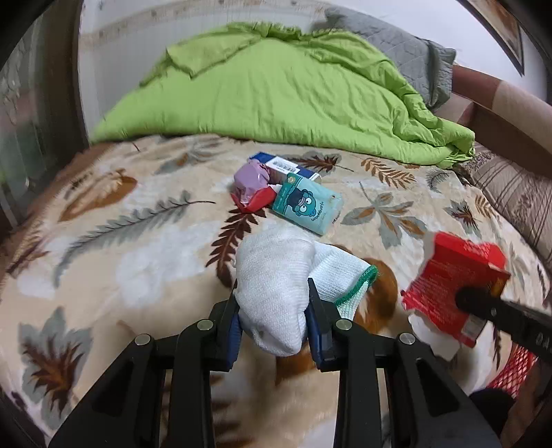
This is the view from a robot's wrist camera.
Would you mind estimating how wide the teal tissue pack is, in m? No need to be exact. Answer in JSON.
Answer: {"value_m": 0.05}
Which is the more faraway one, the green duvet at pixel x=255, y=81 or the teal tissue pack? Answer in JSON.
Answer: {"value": "green duvet"}
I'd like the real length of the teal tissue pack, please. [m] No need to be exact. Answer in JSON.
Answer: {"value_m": 0.08}
